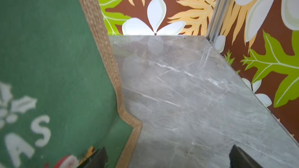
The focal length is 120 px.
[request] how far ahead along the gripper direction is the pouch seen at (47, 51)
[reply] 1.5 cm
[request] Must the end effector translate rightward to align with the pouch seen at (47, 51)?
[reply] no
